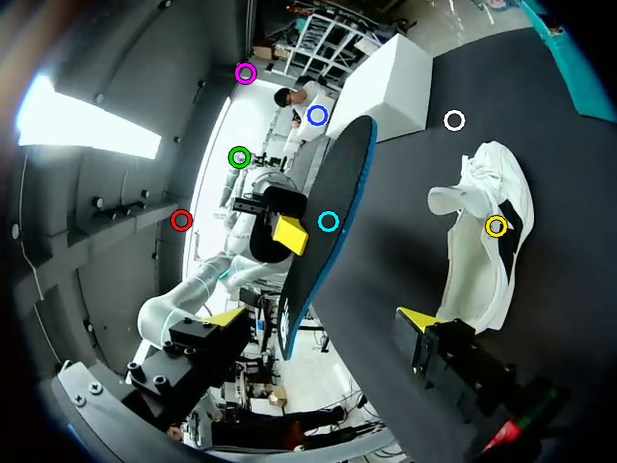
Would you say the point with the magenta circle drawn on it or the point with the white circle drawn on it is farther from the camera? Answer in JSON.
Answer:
{"estimate": "point with the magenta circle drawn on it"}
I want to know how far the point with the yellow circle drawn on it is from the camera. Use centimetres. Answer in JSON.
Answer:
{"estimate_cm": 17}
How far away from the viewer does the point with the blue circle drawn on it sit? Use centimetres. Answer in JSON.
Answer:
{"estimate_cm": 130}
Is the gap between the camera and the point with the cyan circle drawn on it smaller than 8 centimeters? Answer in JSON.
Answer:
{"estimate": false}
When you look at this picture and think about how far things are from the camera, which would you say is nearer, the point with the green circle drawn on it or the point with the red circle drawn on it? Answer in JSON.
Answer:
{"estimate": "point with the green circle drawn on it"}
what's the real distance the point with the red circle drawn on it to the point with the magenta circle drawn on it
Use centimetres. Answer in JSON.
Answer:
{"estimate_cm": 387}
